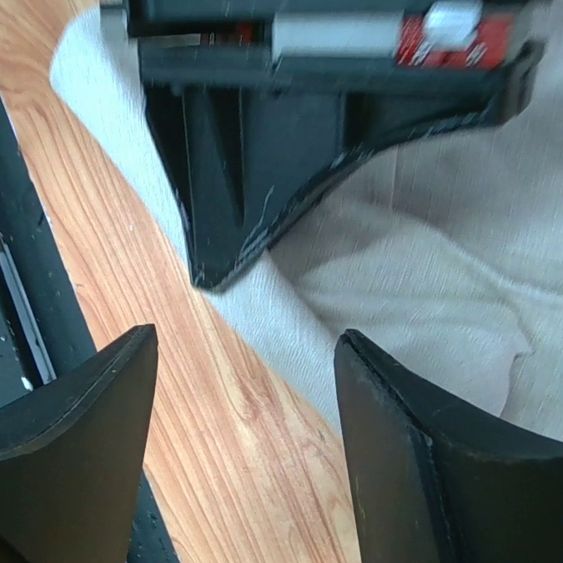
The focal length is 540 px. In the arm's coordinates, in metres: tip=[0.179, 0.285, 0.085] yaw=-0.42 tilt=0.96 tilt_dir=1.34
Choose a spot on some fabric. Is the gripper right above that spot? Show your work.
Fabric: pixel (545, 251)
Spot straight below the gripper: (283, 333)
Gap right in the picture ≈ 0.093 m
Gap up in the picture ≈ 0.029 m
Picture right, in the arm's axes = (cos(yaw), sin(yaw)) = (cos(-0.42), sin(-0.42)) = (0.913, -0.408)
Picture up, in the arm's axes = (-sin(yaw), cos(yaw)) = (0.408, 0.913)
Move = gap right × picture right + gap up × picture up = 0.093 × (0.913, -0.408) + 0.029 × (0.408, 0.913) = (0.097, -0.011) m
New position = tip + move = (0.179, 0.285) + (0.097, -0.011) = (0.276, 0.274) m
Distance to move = √(0.097² + (-0.011)²) = 0.098 m
Lined up (within 0.02 m)? 0.098 ≥ 0.02, so no
